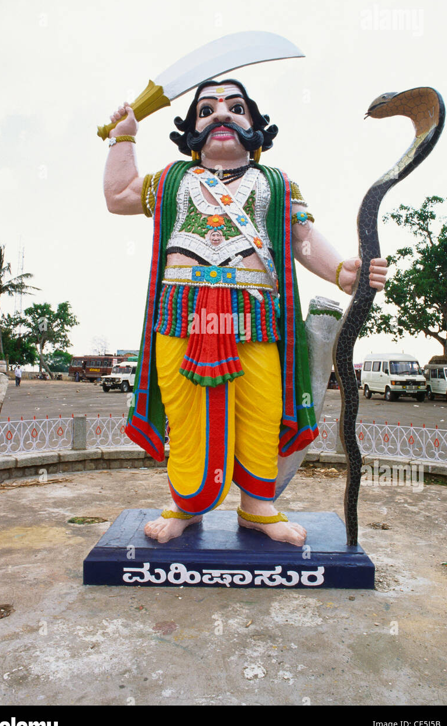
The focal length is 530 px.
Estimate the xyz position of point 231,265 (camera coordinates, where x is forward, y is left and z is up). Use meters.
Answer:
(3.21, -0.05, 0.59)

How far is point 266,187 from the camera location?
133 inches

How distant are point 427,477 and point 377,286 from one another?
12.0ft

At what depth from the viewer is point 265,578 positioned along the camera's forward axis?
120 inches

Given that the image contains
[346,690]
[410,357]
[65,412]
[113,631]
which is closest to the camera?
[346,690]

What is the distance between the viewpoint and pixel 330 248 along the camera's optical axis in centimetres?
346

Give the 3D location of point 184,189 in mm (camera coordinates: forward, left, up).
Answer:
(3351, 246, 1098)

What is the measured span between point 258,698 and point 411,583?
1.50 meters

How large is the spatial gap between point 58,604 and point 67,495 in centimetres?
239

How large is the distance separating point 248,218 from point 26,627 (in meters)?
2.51

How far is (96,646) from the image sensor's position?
2347 millimetres

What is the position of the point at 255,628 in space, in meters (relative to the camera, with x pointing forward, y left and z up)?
(2.57, -0.15, -1.26)

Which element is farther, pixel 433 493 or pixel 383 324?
pixel 383 324

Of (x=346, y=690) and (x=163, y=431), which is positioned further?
(x=163, y=431)

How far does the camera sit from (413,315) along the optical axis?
22.9m

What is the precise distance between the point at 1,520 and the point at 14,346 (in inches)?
1522

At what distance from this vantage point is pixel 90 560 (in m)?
3.00

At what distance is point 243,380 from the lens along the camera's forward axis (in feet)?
10.6

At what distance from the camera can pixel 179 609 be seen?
2.75 metres

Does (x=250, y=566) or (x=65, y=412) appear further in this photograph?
(x=65, y=412)

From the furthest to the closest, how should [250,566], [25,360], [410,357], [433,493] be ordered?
[25,360] → [410,357] → [433,493] → [250,566]

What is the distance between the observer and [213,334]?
3104 millimetres

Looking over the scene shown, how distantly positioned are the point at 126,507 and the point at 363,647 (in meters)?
2.77
